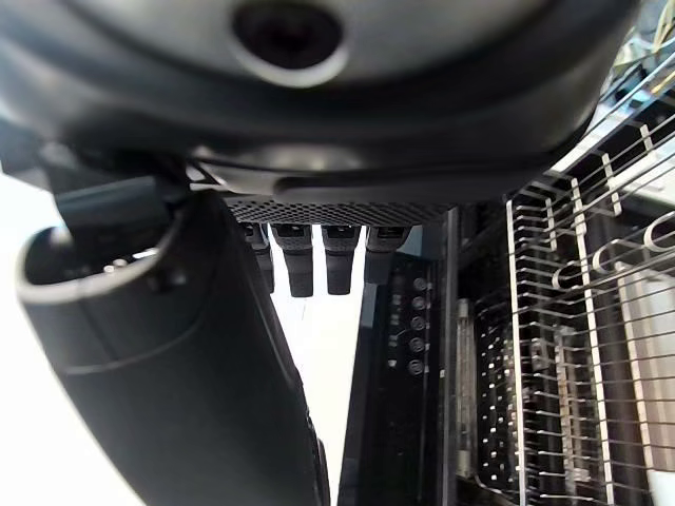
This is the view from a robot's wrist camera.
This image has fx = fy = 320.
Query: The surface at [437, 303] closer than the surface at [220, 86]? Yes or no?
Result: no
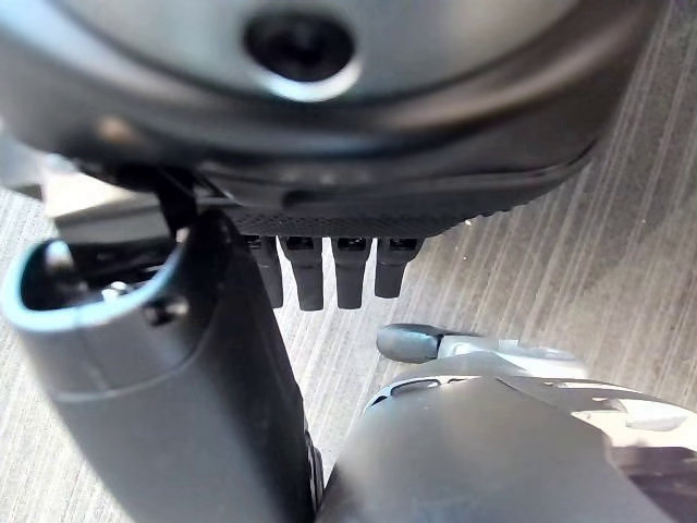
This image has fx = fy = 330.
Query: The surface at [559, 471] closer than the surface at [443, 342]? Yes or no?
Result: yes
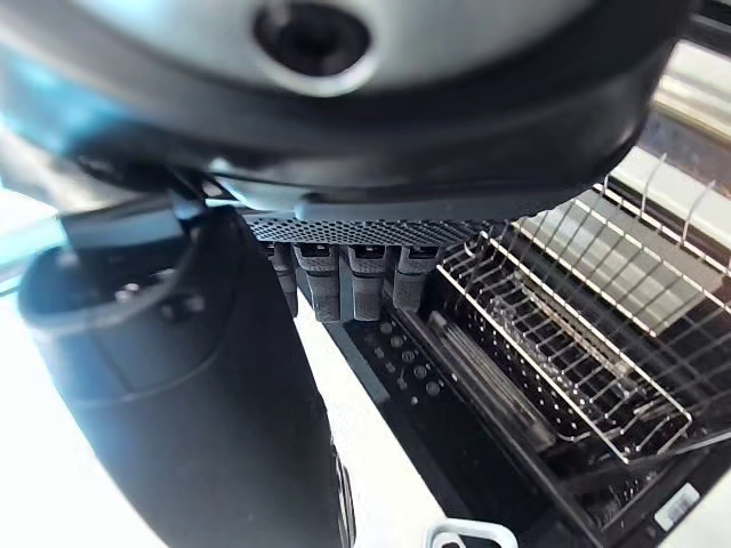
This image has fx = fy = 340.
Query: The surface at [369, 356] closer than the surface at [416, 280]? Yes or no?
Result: no
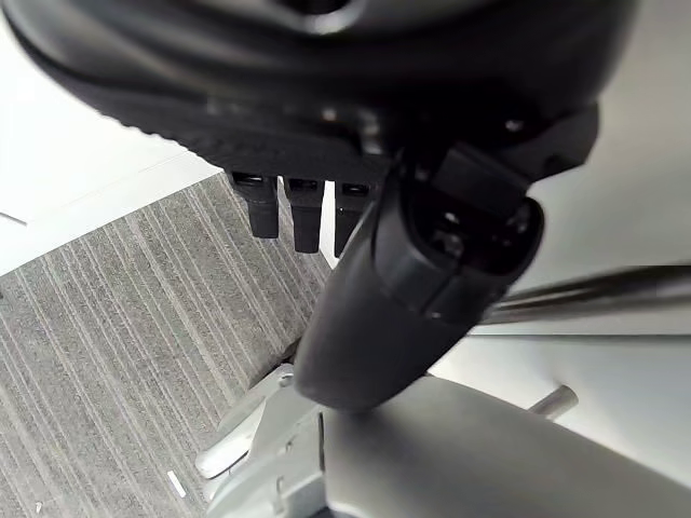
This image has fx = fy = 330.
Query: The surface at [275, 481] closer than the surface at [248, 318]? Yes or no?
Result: yes
